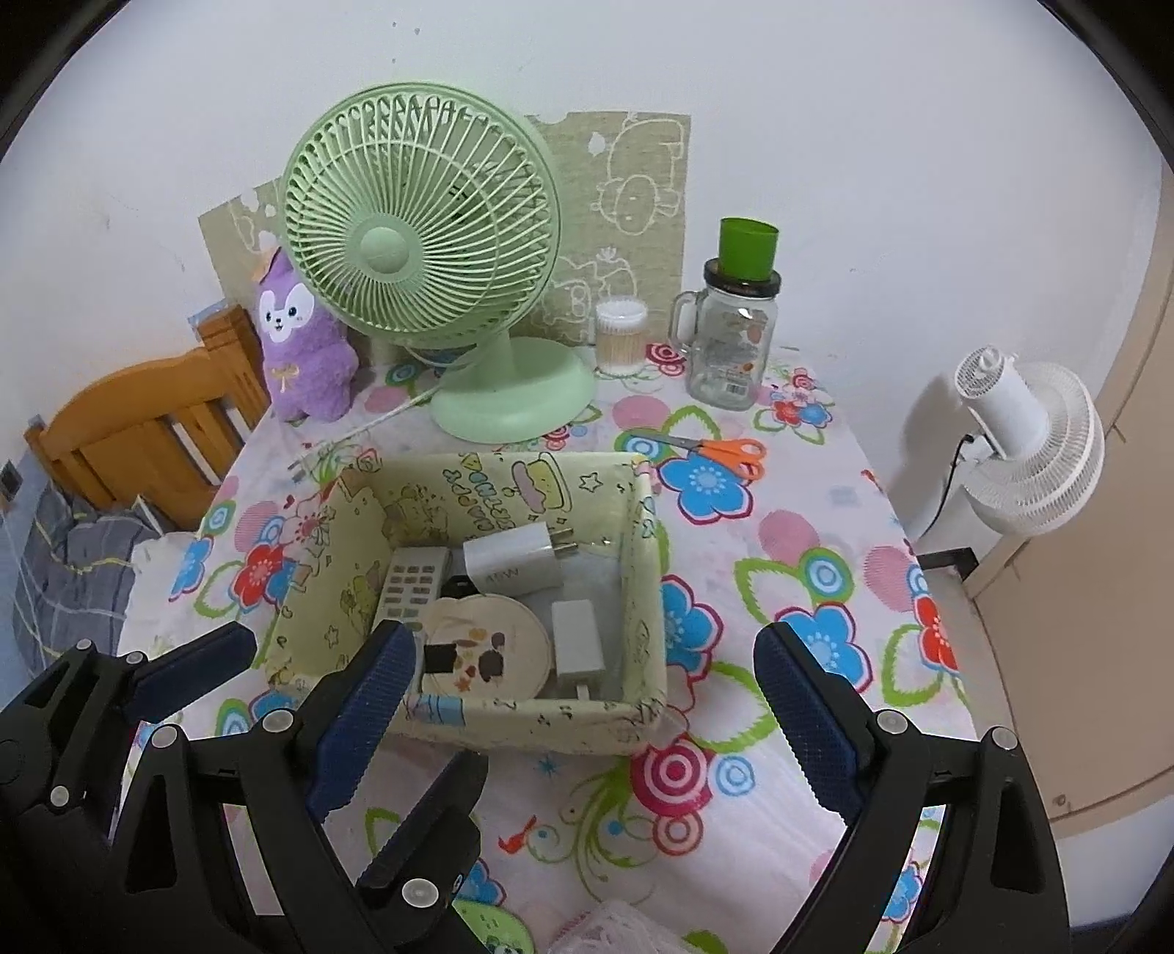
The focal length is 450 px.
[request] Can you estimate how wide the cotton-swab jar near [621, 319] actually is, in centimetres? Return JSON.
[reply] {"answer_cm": 5.3}
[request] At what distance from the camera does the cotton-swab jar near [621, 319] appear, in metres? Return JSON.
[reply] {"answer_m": 0.430}
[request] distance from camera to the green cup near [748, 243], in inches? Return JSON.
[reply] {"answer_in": 12.3}
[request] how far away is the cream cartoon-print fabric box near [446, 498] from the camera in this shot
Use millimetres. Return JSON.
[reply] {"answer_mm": 285}
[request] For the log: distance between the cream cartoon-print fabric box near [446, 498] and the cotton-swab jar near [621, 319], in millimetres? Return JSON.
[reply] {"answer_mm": 266}
